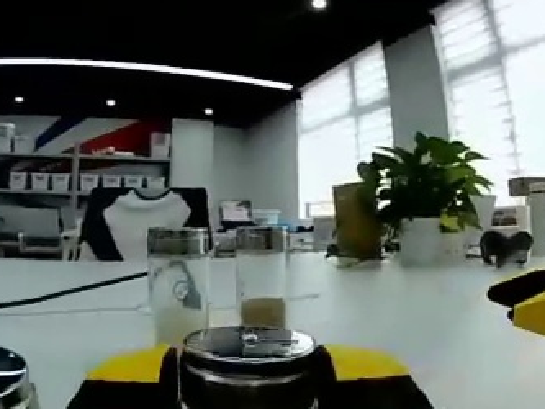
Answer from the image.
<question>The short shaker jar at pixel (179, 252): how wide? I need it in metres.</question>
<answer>0.052</answer>
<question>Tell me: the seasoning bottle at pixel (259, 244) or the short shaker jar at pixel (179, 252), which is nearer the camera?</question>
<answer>short shaker jar</answer>
